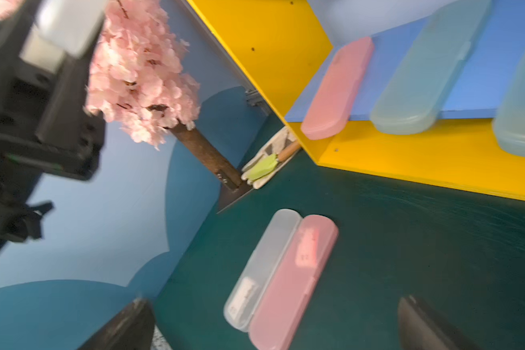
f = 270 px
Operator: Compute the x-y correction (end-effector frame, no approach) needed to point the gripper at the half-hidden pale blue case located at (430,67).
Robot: Right 193 millimetres / up 39 millimetres.
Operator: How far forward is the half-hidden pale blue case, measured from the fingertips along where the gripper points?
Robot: Approx. 282 millimetres.
